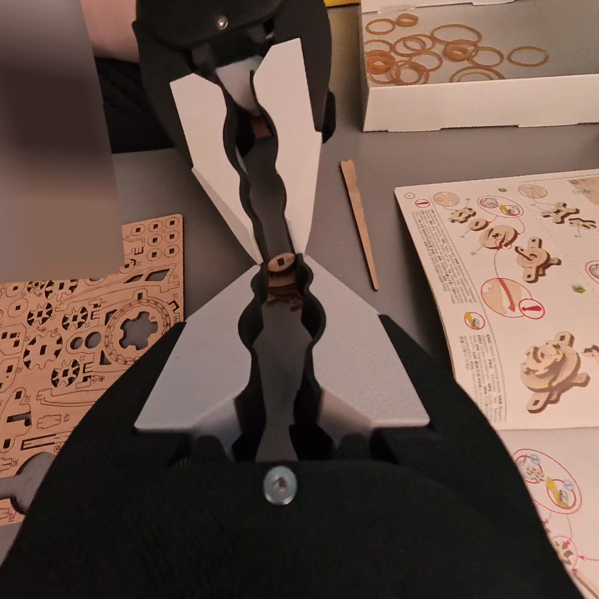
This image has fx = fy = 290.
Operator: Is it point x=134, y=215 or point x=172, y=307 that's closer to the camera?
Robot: It looks like point x=172, y=307 is nearer.
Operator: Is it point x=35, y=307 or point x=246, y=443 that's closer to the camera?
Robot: It looks like point x=246, y=443 is nearer.
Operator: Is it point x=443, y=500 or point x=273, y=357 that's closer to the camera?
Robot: It looks like point x=443, y=500 is nearer.
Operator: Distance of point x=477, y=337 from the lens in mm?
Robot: It's roughly 139 mm from the lens.
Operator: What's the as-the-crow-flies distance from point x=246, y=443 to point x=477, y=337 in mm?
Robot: About 120 mm, straight-line.
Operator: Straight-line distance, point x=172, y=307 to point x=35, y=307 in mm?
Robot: 92 mm
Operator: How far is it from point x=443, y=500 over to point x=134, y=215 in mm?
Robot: Best guess: 232 mm.
